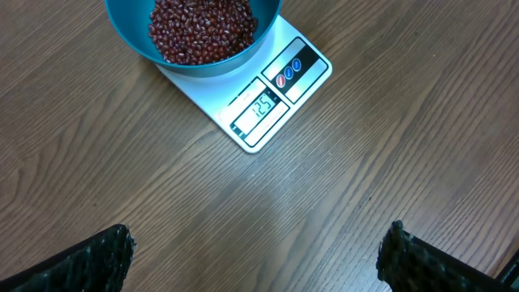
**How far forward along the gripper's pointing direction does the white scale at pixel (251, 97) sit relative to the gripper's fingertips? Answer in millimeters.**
235 millimeters.

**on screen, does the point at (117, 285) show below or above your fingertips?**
Below.

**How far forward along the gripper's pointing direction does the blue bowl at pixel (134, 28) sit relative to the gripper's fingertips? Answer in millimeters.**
223 millimeters.

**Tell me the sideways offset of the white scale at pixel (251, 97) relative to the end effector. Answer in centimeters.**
Left by 1.1 centimeters.

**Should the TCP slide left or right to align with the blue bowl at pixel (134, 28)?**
Left.

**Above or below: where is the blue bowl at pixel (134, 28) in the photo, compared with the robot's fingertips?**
Above.

